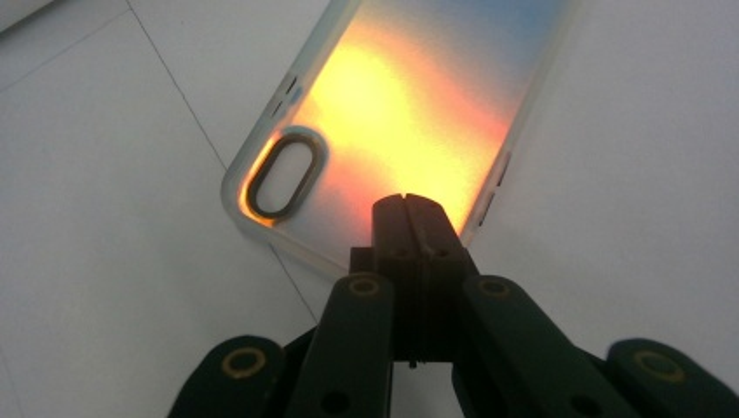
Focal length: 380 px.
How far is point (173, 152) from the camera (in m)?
0.13
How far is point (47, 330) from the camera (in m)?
0.12
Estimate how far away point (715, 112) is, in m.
0.11
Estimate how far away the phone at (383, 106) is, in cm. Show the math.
True size ~ 8.0 cm
Opposite edges: (292, 65), (507, 163)
Size in the image = sqrt((507 - 292)**2 + (163 - 65)**2) = 236 px
Distance = focal length * true size / size in the image = 380 * 8.0 / 236 = 12.9 cm
